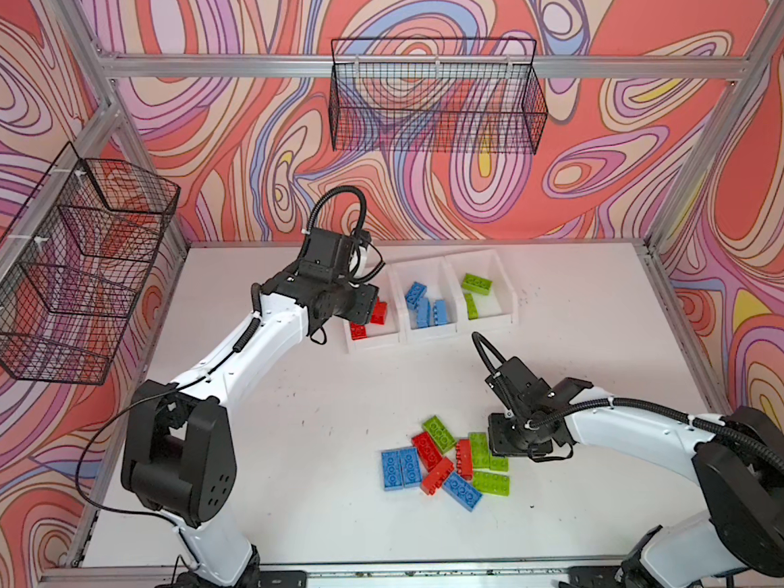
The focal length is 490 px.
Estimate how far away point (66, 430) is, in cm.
84.2
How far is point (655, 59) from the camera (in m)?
0.931
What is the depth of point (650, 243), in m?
1.277
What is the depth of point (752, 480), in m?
0.451
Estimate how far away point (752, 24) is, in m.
0.887
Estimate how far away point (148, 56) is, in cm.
91.5
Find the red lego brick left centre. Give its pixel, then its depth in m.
(380, 309), 1.094 m
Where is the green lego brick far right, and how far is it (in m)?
(472, 283), 1.130 m
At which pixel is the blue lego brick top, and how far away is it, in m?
(415, 291), 1.106 m
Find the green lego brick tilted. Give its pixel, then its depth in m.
(444, 441), 0.894 m
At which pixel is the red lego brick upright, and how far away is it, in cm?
(463, 456), 86.5 cm
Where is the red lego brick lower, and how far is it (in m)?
(430, 483), 0.839 m
